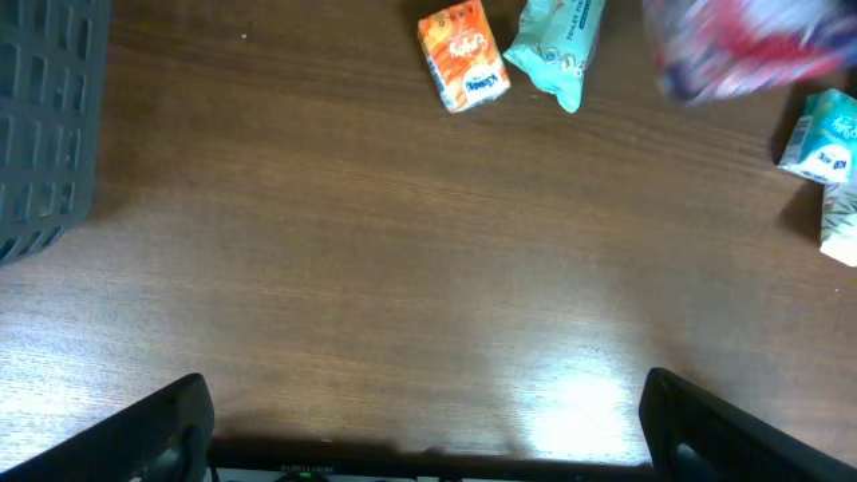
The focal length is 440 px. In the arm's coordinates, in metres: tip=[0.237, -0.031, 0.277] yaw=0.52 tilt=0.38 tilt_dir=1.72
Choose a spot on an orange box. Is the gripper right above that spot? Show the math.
Orange box: pixel (457, 39)
Where the gripper would land: (379, 247)
Offset right in the picture: about 0.060 m
Offset up in the picture: about 0.169 m
Picture right, in the arm's axes = (cos(yaw), sin(yaw)) = (cos(0.52), sin(0.52)) = (0.868, 0.497)
Picture up, in the arm's axes = (-sin(yaw), cos(yaw)) = (-0.497, 0.868)
Move = offset right * picture right + offset up * picture up = 0.060 * (0.868, 0.497) + 0.169 * (-0.497, 0.868) = (-0.032, 0.177) m
New position = tip + move = (0.237, -0.031) + (-0.032, 0.177) = (0.205, 0.146) m
Length of the move = sqrt((-0.032)^2 + 0.177^2) = 0.180 m
Lined up (within 0.02 m)? 0.180 >= 0.02, so no
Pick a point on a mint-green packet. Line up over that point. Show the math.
Mint-green packet: pixel (552, 48)
Where the gripper would land: (379, 247)
Offset right in the picture: about 0.132 m
Offset up in the picture: about 0.161 m
Picture right, in the arm's axes = (cos(yaw), sin(yaw)) = (cos(0.52), sin(0.52)) = (0.868, 0.497)
Picture up, in the arm's axes = (-sin(yaw), cos(yaw)) = (-0.497, 0.868)
Move = offset right * picture right + offset up * picture up = 0.132 * (0.868, 0.497) + 0.161 * (-0.497, 0.868) = (0.035, 0.205) m
New position = tip + move = (0.237, -0.031) + (0.035, 0.205) = (0.272, 0.174) m
Length of the move = sqrt(0.035^2 + 0.205^2) = 0.208 m
Lined up before the move (within 0.02 m)? 0.208 >= 0.02, so no
